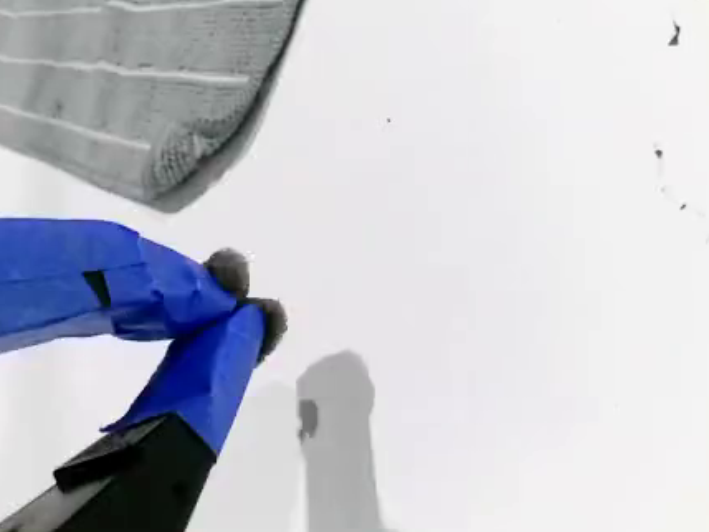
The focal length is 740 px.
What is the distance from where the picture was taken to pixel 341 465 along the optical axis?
6.11 inches

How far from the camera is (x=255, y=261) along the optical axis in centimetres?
19.4

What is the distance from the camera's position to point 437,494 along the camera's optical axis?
13.7 cm

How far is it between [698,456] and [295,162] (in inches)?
4.66

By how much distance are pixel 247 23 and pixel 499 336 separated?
0.14 meters

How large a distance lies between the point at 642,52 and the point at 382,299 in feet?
0.22

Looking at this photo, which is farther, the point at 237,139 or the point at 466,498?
the point at 237,139

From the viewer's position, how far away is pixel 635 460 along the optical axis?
0.380ft

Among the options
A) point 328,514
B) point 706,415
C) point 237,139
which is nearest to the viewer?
point 706,415

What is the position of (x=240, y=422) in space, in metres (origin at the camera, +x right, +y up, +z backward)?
(-0.027, -0.038, -0.180)

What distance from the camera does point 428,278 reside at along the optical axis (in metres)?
0.15

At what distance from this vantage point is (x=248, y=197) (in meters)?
0.20

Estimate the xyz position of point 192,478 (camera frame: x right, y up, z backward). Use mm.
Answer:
(-22, -28, -100)

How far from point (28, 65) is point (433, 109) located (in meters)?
0.28

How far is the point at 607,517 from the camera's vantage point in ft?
0.38

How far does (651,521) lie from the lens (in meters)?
0.11

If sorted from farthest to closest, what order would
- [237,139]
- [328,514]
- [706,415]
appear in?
[237,139]
[328,514]
[706,415]

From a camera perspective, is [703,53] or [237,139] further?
[237,139]

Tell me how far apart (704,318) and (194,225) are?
14.6cm

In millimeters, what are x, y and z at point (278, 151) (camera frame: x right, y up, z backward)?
(-21, 31, -200)

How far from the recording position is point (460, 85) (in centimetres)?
16.0

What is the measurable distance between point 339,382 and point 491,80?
71 millimetres

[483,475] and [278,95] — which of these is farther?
[278,95]
